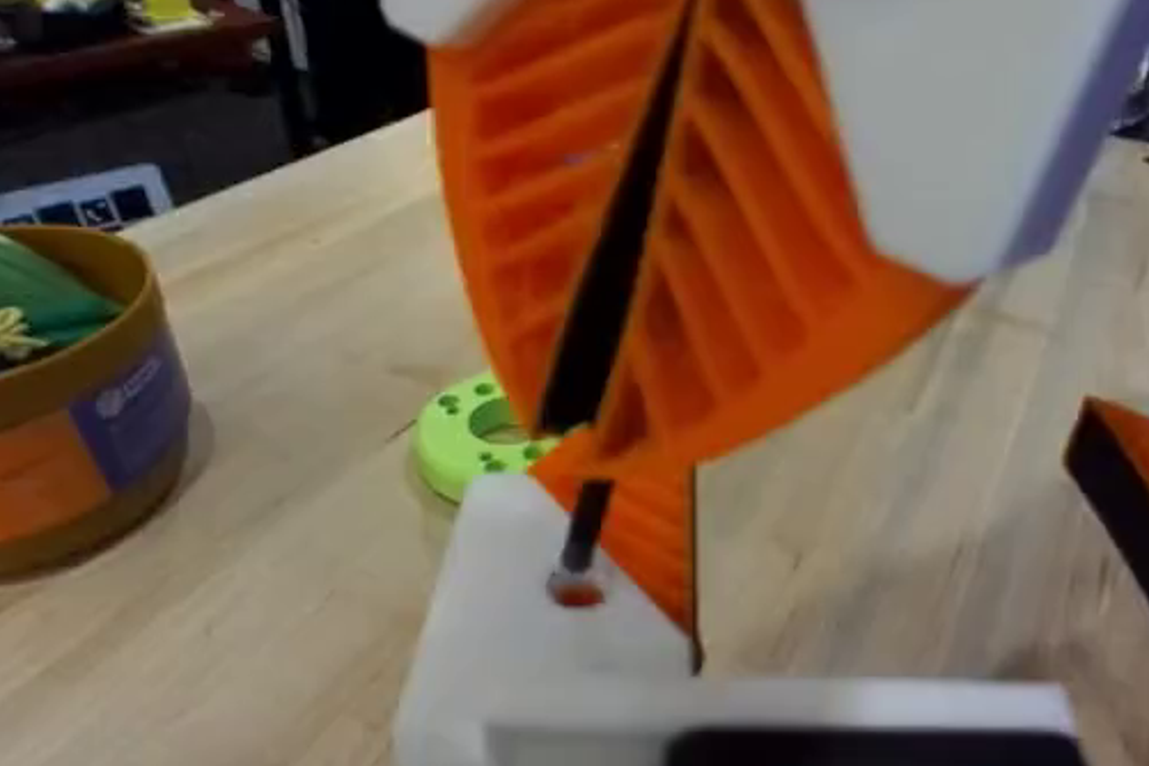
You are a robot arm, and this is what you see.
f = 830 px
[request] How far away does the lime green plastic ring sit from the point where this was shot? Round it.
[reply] About 0.40 metres
